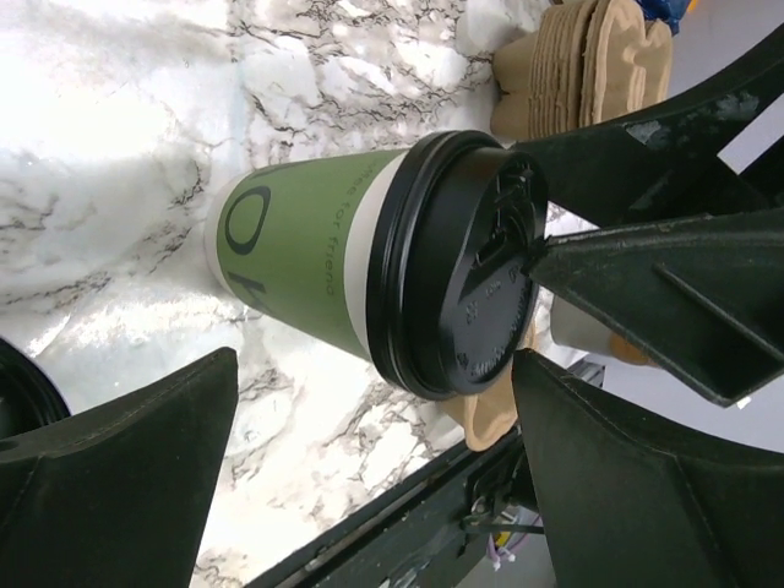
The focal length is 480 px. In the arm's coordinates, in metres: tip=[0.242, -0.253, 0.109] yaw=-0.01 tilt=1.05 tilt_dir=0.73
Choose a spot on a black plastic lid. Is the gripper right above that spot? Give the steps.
Black plastic lid: pixel (450, 294)
Going straight down, the gripper lands at: (374, 360)
Gap right in the image ≈ -0.002 m
Gap up in the image ≈ 0.025 m
Image right, in the arm's axes = (cos(yaw), sin(yaw)) = (cos(-0.01), sin(-0.01)) = (1.000, -0.010)
Image up, in the arm's axes = (-sin(yaw), cos(yaw)) = (0.010, 1.000)
Move = gap right · image right + gap up · image up = -0.002 · (1.000, -0.010) + 0.025 · (0.010, 1.000) = (-0.002, 0.025) m
Goal = tip + move = (0.242, -0.253) + (-0.002, 0.025) = (0.240, -0.228) m
Length of the move = √((-0.002)² + 0.025²) = 0.025 m
Lined up (within 0.02 m)? 0.025 ≥ 0.02, so no
